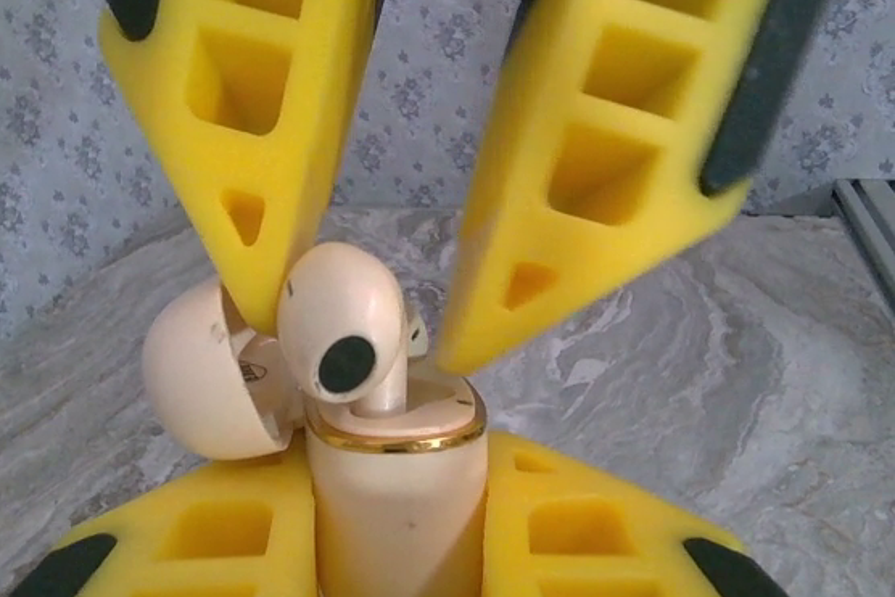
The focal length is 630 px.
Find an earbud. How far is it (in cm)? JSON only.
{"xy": [342, 327], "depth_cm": 6.3}
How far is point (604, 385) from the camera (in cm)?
42.2
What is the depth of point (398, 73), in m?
0.695
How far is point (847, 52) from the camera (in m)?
0.550
